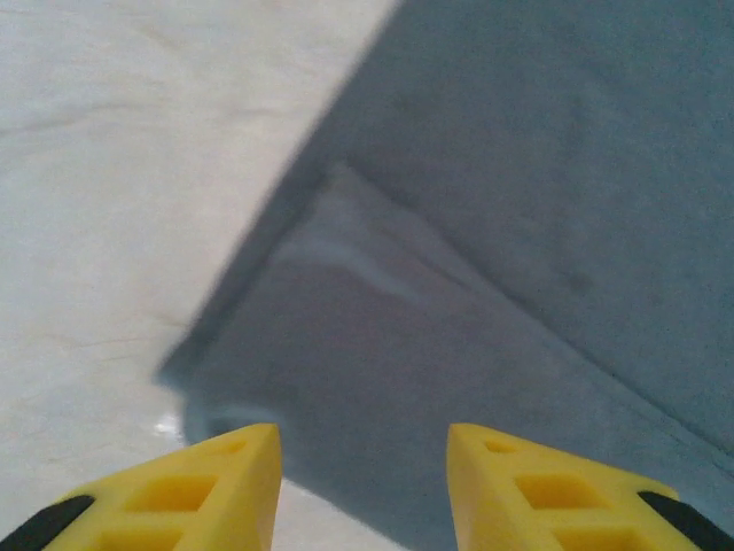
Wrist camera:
Along the viewing direction, how far away is pixel (351, 258)? I need it in metres.
=> 0.171
Tell me the distance between pixel (198, 238) and pixel (338, 296). I need it in metres.
=> 0.057
Of pixel (604, 482) and pixel (569, 262), which sits deeper in the scene?
=> pixel (569, 262)
I want to know how far pixel (338, 296) is from the camera. I need it in metres.
=> 0.172
At what distance from the camera does pixel (632, 25) appear? I need it in metres.
=> 0.169
Judging from the image, how far is pixel (632, 25) from pixel (351, 258)? I need it in metres.
=> 0.139
Let me know the depth of pixel (198, 238). I need it in metres.
=> 0.168
